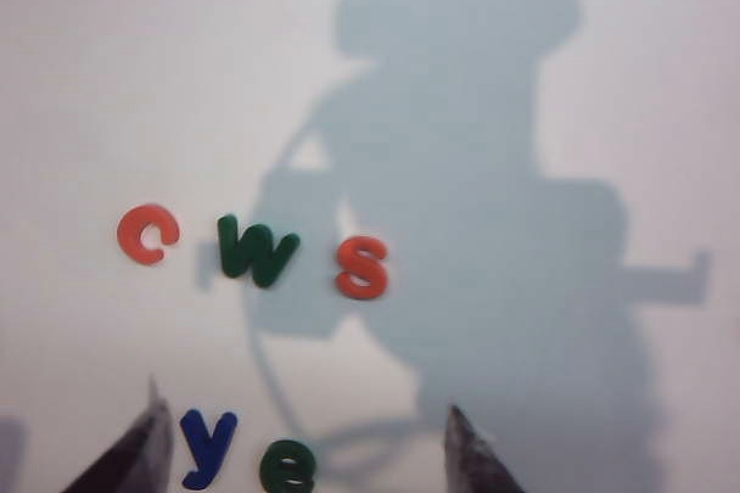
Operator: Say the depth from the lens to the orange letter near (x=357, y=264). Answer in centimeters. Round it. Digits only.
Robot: 21
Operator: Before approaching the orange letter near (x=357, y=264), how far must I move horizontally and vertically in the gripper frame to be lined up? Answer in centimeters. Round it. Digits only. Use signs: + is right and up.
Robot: (1, -5)
